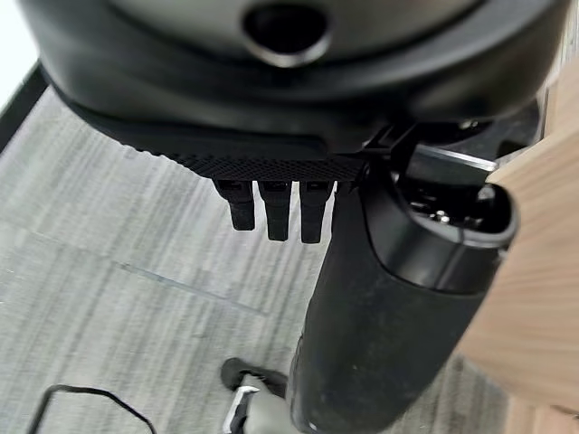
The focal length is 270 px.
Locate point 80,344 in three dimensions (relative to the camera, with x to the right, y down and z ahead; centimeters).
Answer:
(-39.9, 20.9, 49.5)

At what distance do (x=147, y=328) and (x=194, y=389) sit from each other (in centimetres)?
13.9

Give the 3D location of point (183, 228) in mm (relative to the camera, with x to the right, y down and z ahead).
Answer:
(-244, 0, 563)

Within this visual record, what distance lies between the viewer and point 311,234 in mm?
192

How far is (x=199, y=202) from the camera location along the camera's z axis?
58.0cm

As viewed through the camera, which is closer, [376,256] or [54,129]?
[376,256]

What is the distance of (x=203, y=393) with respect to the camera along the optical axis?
49.9 centimetres

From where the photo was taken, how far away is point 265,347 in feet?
1.730

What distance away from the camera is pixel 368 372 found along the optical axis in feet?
0.231

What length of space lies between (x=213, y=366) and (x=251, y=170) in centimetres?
52.4

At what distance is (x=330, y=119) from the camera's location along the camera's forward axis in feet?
0.174

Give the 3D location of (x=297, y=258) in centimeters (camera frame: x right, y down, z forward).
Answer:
(-1.1, 6.3, 57.5)

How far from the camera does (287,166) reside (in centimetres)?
8.7

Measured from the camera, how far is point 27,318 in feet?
1.615

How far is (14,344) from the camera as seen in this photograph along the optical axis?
1.575ft

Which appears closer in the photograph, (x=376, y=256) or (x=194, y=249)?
(x=376, y=256)

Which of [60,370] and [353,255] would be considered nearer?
[353,255]

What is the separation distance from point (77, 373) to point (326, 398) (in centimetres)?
60.7

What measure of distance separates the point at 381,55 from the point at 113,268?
24.48 inches

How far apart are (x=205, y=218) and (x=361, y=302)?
21.84 inches

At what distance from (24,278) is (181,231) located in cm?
28.5
